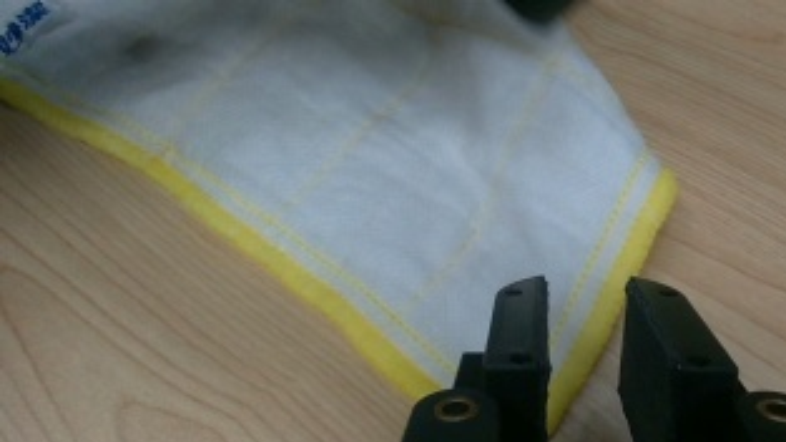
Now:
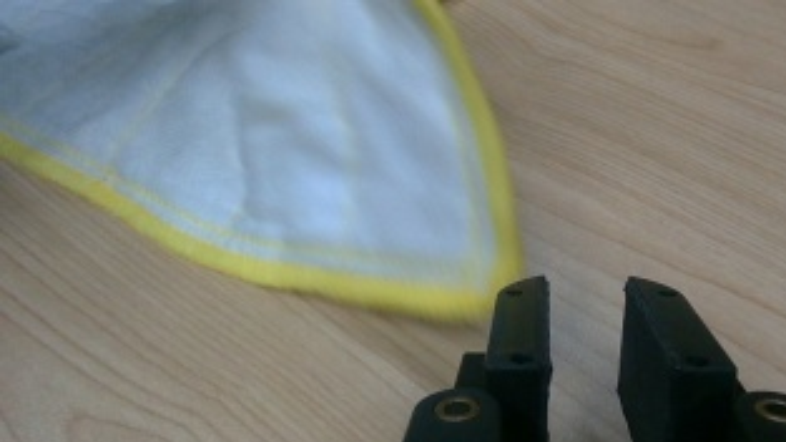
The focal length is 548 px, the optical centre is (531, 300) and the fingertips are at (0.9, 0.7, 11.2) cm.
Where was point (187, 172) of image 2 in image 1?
[247, 153]
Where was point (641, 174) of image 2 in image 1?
[705, 172]
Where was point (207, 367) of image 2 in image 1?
[257, 358]
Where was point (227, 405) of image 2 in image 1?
[278, 398]
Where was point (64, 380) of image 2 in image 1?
[113, 364]
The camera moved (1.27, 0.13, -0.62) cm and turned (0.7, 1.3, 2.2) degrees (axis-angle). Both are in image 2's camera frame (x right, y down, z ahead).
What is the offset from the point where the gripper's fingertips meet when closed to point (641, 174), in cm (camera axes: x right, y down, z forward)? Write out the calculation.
Match in image 1: (705, 172)
Lens distortion: small
Without the rotation = (705, 172) rotated by (-0.7, -1.3, -2.2) degrees = (686, 174)
Disparity in x = 686 - 641 = 45 px
Pixels from centre = 686 - 531 = 155 px
Depth = (focal length * move right - pixels from centre * move ahead) / disparity = (548 * 1.27 - 155 * (-0.62)) / 45 = (695.96 - (-96.1)) / 45 = 792.06 / 45 = 17.6 cm
Right of the camera = (x - centre x) * depth / focal length = (641 - 531) * 17.6 / 548 = 3.5 cm
Down from the camera = (y - centre y) * depth / focal length = (174 - 300) * 17.6 / 548 = -4.0 cm
Offset = (right, down, depth) - fingertips = (3.5, -4.0, 17.6) - (0.9, 0.7, 11.2) = (2.6, -4.7, 6.4) cm
Between the fingers? no
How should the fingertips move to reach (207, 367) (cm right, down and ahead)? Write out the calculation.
Match in image 1: (257, 358)
Lens distortion: small
Without the rotation = (257, 358) rotated by (-0.7, -1.3, -2.2) degrees = (243, 376)
Disparity in x = 243 - 207 = 36 px
Pixels from centre = 243 - 531 = -288 px
Depth = (focal length * move right - pixels from centre * move ahead) / disparity = (548 * 1.27 - (-288) * (-0.62)) / 36 = (695.96 - 178.56) / 36 = 517.4 / 36 = 14.4 cm
Right of the camera = (x - centre x) * depth / focal length = (207 - 531) * 14.4 / 548 = -8.5 cm
Down from the camera = (y - centre y) * depth / focal length = (367 - 300) * 14.4 / 548 = 1.8 cm
Offset = (right, down, depth) - fingertips = (-8.5, 1.8, 14.4) - (0.9, 0.7, 11.2) = (-9.4, 1.1, 3.2) cm
Between the fingers? no
